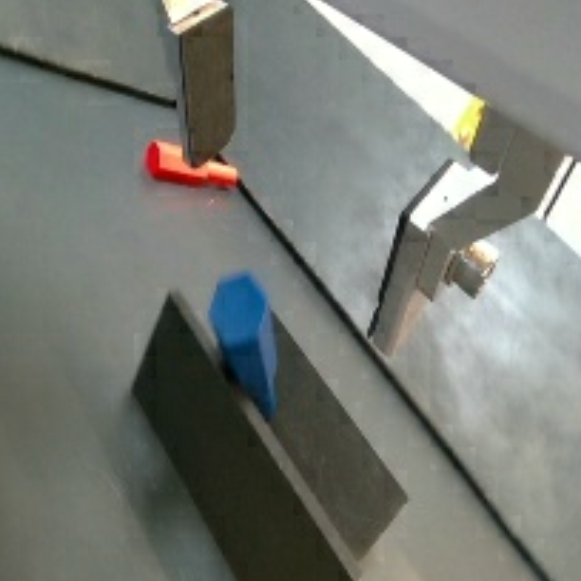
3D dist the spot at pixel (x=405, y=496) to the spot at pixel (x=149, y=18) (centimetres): 43.8
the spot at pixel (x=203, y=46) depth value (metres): 0.188
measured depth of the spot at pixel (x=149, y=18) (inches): 18.6
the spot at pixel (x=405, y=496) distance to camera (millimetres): 230
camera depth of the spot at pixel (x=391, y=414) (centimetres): 36.0
